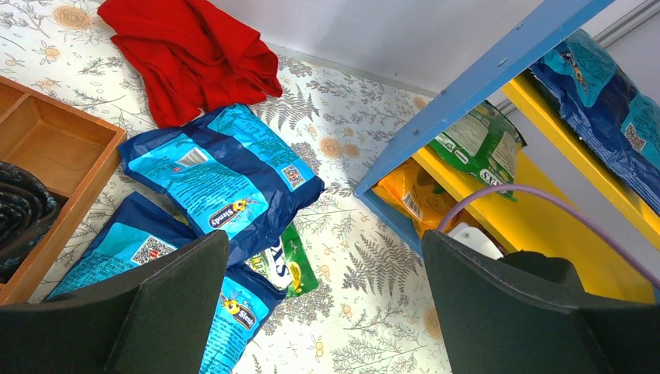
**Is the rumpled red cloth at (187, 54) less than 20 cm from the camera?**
Nope

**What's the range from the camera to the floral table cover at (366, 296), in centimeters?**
Approx. 46.3 cm

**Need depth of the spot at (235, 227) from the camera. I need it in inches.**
Approx. 14.0 in

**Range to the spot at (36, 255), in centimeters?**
Approx. 27.3 cm

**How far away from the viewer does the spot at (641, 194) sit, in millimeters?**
Approx. 322 mm

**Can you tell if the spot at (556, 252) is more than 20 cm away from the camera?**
Yep

